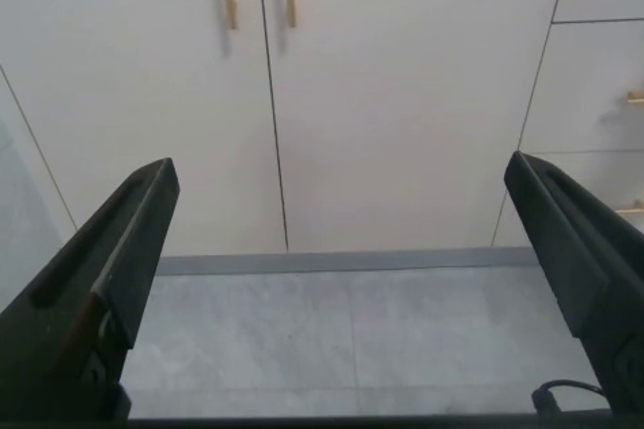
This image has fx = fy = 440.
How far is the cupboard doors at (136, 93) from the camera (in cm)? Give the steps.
Physical size ≈ 38.1 cm
Endpoints: (22, 106), (268, 80)
Size in the image = √((268 − 22)² + (106 − 80)²) = 247 px
Depth = focal length × physical size / size in the image = 440 × 38.1 / 247 = 67.9 cm
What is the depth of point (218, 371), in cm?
81.8
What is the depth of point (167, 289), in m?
0.976
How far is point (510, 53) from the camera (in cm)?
65.0
